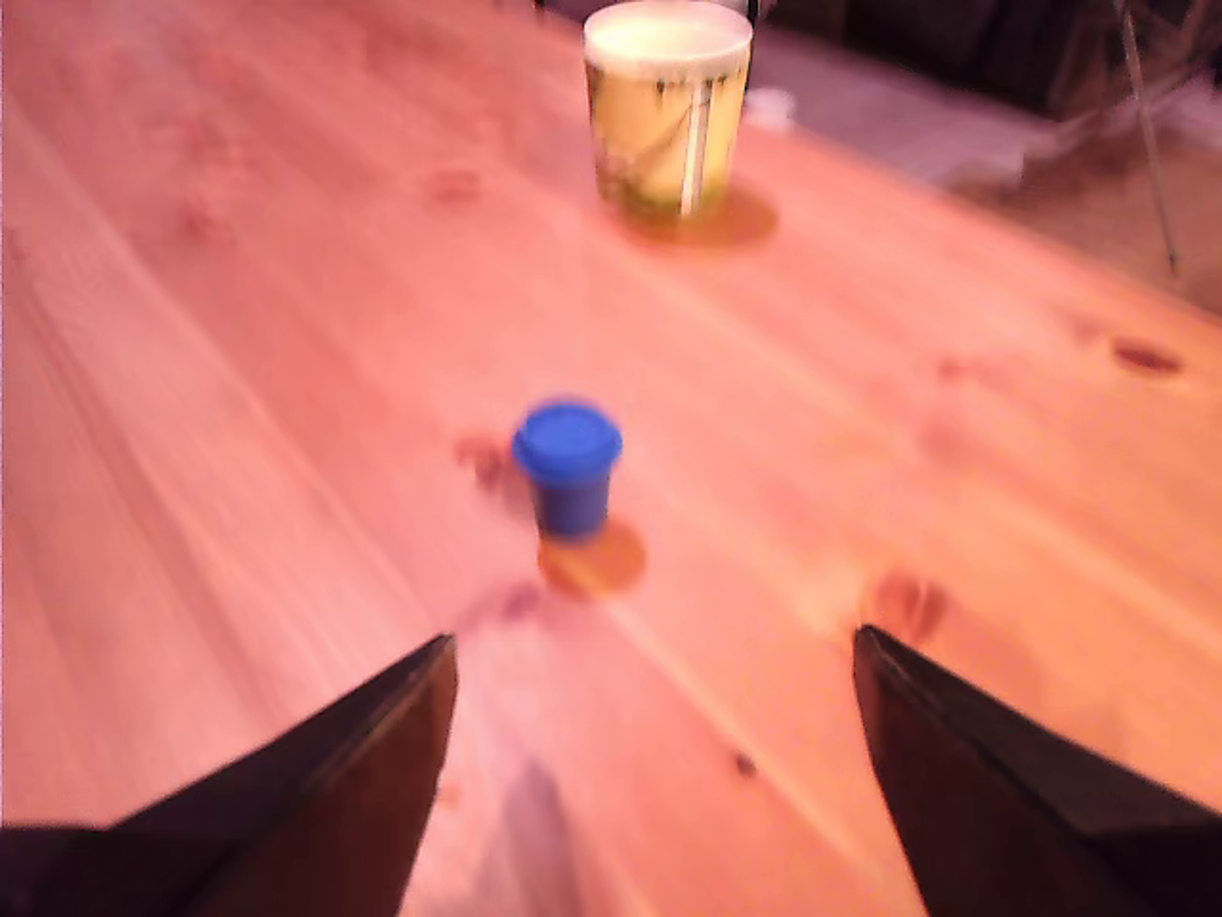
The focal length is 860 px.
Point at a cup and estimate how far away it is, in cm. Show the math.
Location: (667, 106)
Edges: (590, 110), (741, 110)
Span in pixels = 741 − 590 = 151 px
Actual span ≈ 7.5 cm
Distance from the camera = focal length × actual span ÷ span in pixels = 860 × 7.5 ÷ 151 = 42.7 cm
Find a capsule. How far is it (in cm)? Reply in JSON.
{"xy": [569, 463], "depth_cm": 27.1}
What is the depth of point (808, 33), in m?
2.714
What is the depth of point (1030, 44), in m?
2.238
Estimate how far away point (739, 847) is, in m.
0.227
